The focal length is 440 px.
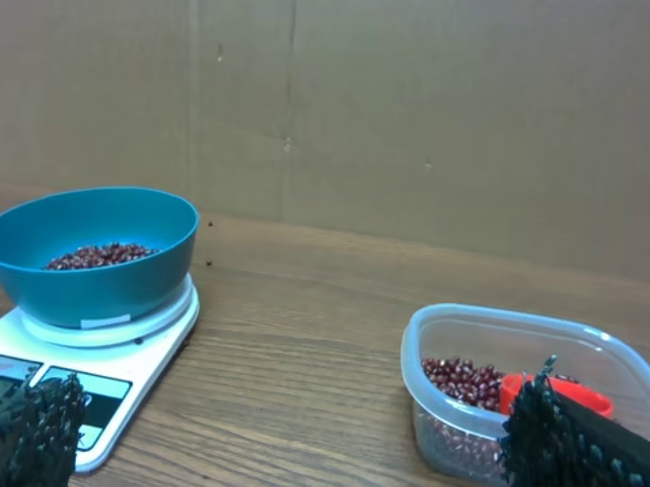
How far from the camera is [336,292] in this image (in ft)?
1.591

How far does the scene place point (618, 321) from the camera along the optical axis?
48.4 cm

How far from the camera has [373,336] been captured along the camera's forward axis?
420 millimetres

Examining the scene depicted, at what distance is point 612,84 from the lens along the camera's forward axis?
20.07 inches

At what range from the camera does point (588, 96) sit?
519mm

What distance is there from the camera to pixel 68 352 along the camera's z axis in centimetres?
32.4

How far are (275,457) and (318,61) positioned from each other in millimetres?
457

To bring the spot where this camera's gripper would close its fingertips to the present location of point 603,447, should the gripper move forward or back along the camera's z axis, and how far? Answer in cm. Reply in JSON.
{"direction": "back", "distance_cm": 2.4}

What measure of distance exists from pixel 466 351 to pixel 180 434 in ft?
0.726

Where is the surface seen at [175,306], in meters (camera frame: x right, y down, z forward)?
(-0.128, 0.054, 0.369)

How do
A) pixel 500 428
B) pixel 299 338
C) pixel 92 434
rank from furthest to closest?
pixel 299 338, pixel 92 434, pixel 500 428

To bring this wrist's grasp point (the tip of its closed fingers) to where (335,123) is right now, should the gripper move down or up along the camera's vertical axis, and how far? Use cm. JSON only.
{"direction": "up", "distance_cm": 19.2}

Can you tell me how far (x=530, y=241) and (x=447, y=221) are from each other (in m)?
0.110

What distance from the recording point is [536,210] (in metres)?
0.579

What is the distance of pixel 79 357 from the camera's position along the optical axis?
32.2 centimetres

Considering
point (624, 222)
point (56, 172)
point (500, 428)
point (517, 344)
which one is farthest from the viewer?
point (56, 172)

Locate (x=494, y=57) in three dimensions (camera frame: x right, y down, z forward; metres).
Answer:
(0.197, -0.217, 0.519)

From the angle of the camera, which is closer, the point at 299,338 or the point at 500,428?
the point at 500,428

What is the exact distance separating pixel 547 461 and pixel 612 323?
473 millimetres

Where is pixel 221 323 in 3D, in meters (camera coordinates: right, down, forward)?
(-0.099, 0.077, 0.414)

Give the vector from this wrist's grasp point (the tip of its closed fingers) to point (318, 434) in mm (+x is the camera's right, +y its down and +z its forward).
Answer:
(1, 101, 216)

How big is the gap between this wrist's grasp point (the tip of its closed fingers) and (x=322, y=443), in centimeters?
23.5

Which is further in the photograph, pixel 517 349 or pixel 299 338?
pixel 299 338

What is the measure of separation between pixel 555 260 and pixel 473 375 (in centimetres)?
33.4

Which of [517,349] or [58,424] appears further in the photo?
[517,349]

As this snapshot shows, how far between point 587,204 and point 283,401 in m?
0.458

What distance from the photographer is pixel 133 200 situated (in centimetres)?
42.7
